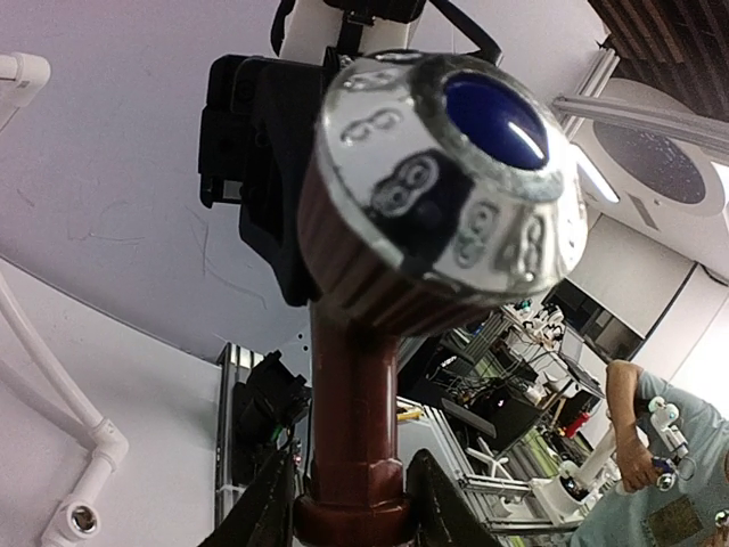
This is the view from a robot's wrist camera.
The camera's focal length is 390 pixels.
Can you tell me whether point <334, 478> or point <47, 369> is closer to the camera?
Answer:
point <334, 478>
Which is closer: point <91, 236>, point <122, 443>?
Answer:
point <122, 443>
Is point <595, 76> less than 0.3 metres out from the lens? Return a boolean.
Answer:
False
